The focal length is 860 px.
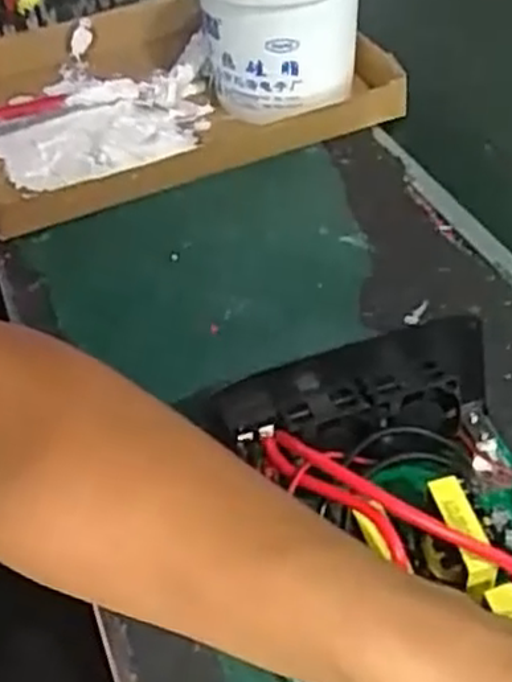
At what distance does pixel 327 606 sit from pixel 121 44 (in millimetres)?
589

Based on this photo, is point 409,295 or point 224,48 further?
point 224,48

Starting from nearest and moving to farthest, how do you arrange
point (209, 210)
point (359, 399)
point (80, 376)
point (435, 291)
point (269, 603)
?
point (269, 603), point (80, 376), point (359, 399), point (435, 291), point (209, 210)

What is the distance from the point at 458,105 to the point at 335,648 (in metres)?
1.50

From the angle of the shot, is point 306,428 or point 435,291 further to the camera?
point 435,291

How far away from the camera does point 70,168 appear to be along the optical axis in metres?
0.60

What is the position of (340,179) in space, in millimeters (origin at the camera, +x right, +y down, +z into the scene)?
(58, -111, 582)

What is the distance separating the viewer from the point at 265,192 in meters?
0.58

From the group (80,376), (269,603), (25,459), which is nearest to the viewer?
(269,603)

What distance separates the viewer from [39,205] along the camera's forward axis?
1.790 ft

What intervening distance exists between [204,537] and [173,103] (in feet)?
1.47

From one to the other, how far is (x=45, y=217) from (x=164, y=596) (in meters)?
0.32

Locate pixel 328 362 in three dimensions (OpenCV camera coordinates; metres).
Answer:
(0.032, 0.009, 0.382)

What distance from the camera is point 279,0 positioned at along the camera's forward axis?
550 millimetres

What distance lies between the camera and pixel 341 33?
0.58 m

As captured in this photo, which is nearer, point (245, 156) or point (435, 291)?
point (435, 291)

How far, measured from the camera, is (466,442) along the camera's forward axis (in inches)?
15.58

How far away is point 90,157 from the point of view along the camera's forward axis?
607mm

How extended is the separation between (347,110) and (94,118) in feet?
0.66

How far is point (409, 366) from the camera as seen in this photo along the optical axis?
38.7 centimetres

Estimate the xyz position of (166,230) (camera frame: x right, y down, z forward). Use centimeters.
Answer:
(-5.9, -7.3, 55.9)

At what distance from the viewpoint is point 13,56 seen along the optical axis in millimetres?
711

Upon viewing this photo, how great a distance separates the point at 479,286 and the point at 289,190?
15.2 cm
